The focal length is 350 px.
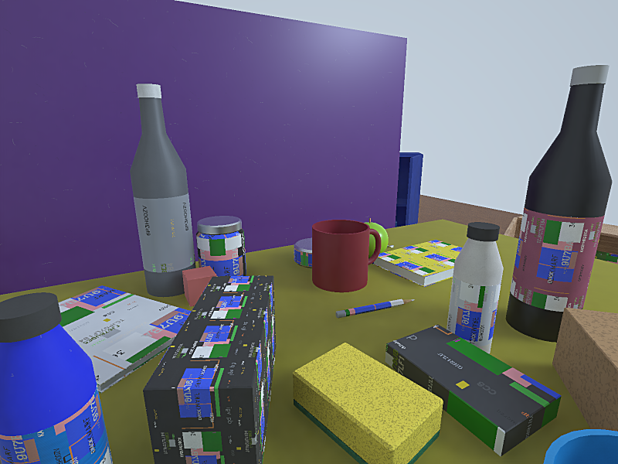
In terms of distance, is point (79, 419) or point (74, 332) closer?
point (79, 419)

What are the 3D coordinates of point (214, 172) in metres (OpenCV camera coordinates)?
(-0.230, -0.144, 0.849)

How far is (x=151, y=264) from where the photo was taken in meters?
0.51

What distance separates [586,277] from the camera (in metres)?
0.39

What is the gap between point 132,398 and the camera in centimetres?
32.5

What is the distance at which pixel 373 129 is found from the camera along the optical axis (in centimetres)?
104.5

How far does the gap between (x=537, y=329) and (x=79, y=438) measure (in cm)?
45.4

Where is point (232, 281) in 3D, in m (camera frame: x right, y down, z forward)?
(-0.080, 0.052, 0.361)

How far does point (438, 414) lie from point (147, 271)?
43.1cm

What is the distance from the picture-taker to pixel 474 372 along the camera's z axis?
1.059ft

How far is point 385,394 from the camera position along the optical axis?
0.918 ft

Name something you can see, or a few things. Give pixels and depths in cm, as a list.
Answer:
- box (216, 377): 22.0 cm
- bottle (476, 286): 36.0 cm
- jar (222, 245): 53.8 cm

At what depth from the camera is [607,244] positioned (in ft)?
4.87

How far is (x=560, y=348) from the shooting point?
353 mm

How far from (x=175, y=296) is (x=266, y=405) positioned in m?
0.29

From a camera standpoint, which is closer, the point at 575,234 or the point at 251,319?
the point at 251,319

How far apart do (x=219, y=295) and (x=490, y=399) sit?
0.829 ft

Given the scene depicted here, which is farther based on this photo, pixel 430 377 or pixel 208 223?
pixel 208 223
